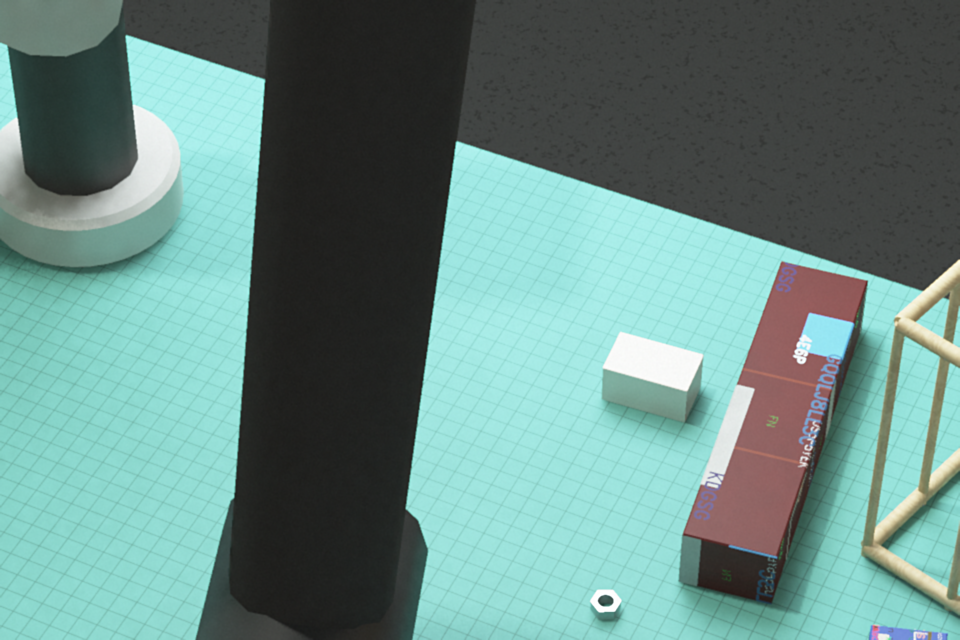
**What depth does the camera see the box at pixel <773, 434> at?**
~147 cm

**Find the depth of the block at pixel <652, 377>.**
~151 cm

**In this picture, how far from the camera is the nut at pixel <603, 611>?**
~143 cm

**Could you work out the distance between the nut at pixel <603, 611> and the block at pixel <652, 377>?**
~14 cm

**The spot at <895, 583> — depth?**
~145 cm

**What's the depth to the spot at <430, 578>?**
~145 cm

